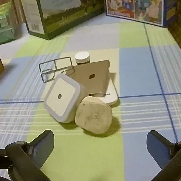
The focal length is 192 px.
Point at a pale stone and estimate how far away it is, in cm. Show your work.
Position in the image: (94, 115)
Edges: (77, 107), (112, 121)
Size in the image = sqrt((112 - 77)^2 + (121 - 107)^2) = 38 px
True size ≈ 5.2 cm
Depth = focal length * true size / size in the image = 192 * 5.2 / 38 = 26.3 cm
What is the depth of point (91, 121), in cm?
25.9
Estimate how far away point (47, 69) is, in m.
0.423
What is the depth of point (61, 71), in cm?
41.0
